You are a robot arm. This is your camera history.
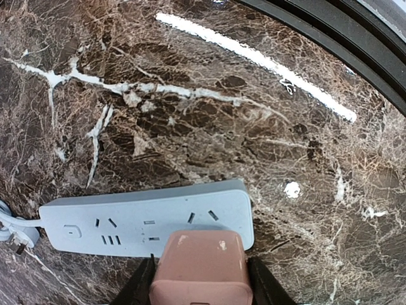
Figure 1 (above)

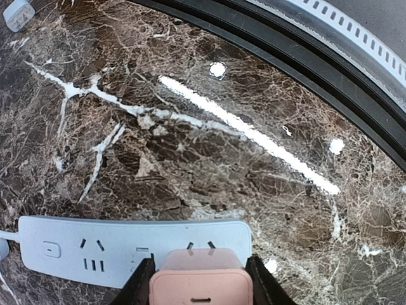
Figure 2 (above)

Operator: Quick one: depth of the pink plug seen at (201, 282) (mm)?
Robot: Approximately 74 mm.
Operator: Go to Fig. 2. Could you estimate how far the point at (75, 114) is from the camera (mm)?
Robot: Approximately 166 mm.
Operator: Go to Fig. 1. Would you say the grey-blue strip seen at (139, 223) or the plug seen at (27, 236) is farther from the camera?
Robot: The plug.
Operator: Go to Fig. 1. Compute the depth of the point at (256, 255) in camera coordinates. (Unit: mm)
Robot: Approximately 158 mm.
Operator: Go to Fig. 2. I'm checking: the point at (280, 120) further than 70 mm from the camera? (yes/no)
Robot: Yes.
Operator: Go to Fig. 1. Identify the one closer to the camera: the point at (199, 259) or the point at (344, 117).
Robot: The point at (199, 259).
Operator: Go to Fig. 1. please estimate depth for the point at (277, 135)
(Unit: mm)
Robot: Approximately 140 mm.
